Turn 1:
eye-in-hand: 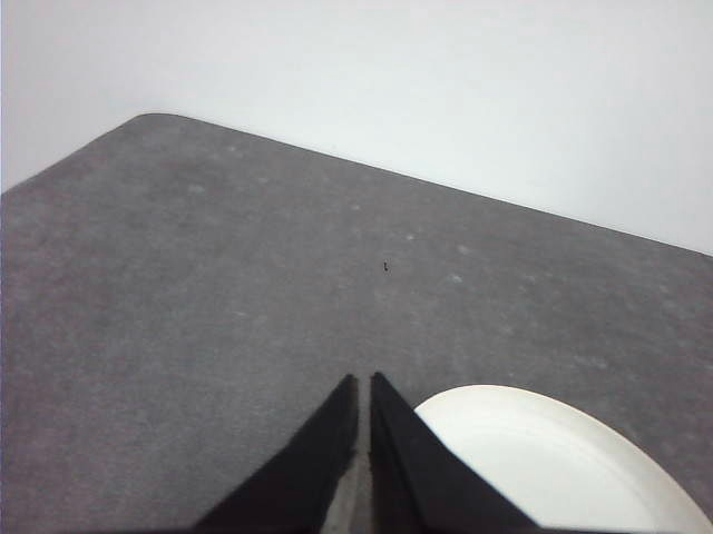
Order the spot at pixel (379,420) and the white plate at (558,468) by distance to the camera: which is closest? spot at pixel (379,420)
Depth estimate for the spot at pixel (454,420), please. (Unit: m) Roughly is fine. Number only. 0.33
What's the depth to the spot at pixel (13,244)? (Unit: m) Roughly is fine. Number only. 0.39
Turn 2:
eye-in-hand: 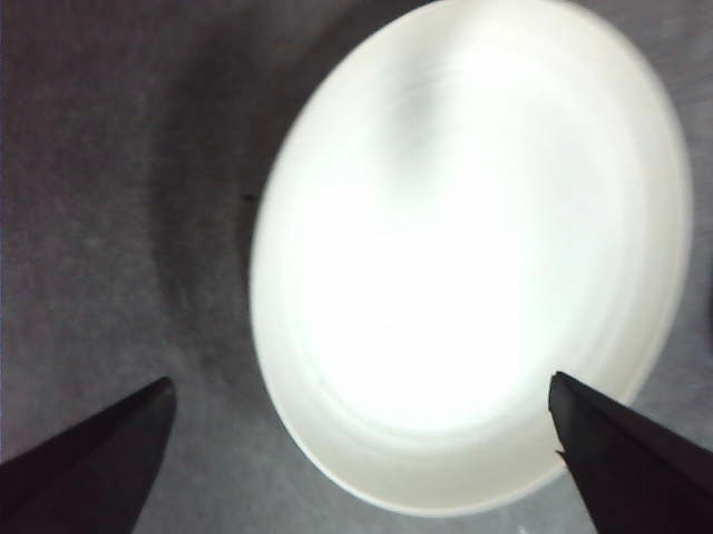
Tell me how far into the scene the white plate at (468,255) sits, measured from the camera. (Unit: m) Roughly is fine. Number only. 0.22
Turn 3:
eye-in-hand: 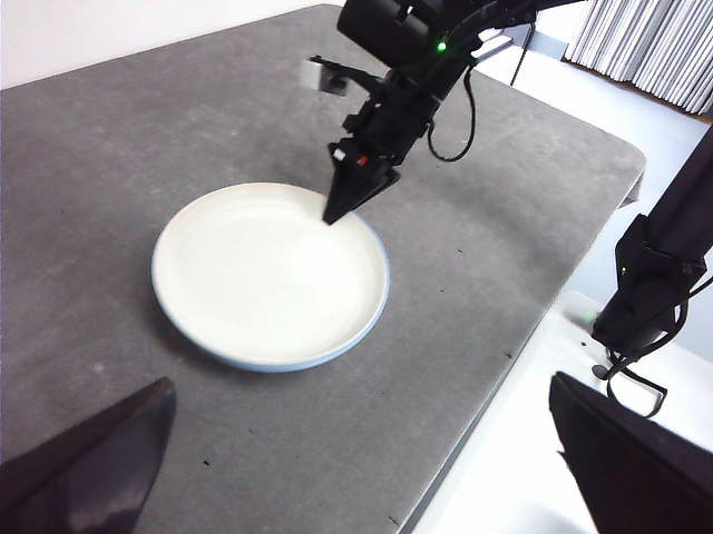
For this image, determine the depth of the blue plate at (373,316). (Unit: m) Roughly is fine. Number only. 0.50
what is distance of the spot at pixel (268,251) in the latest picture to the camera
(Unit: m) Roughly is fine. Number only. 0.53
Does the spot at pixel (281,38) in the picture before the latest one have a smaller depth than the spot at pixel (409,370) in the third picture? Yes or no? Yes.
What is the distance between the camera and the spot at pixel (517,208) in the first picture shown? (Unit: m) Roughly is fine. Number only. 0.75
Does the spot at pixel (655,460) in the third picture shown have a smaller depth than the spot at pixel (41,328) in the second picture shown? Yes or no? Yes.
